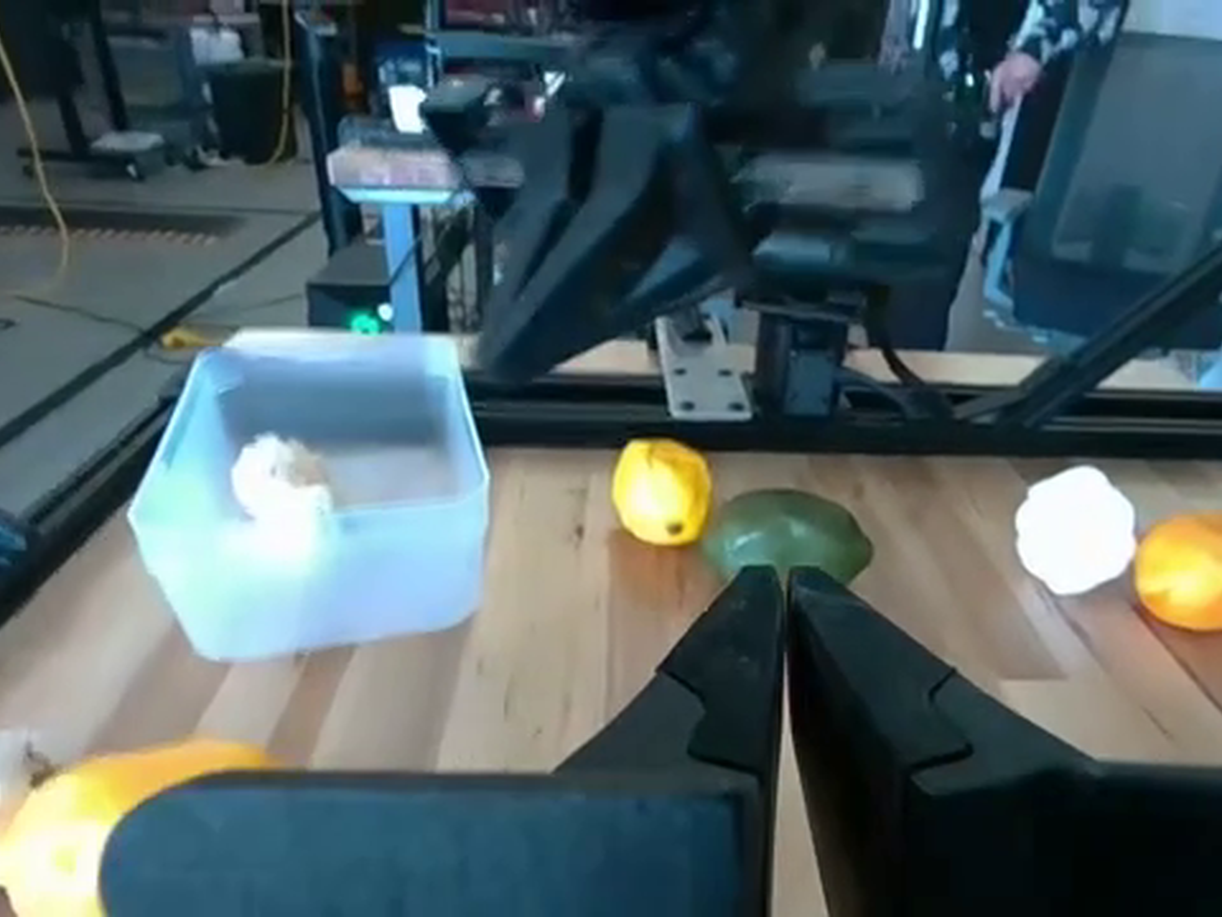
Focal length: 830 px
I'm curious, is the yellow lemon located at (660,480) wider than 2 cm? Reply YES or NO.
YES.
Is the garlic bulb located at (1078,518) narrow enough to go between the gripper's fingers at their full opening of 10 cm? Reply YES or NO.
YES.
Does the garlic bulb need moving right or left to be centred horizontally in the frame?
Left.
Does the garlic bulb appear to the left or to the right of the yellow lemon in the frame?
Right.
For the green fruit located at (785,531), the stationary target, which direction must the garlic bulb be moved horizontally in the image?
Left.
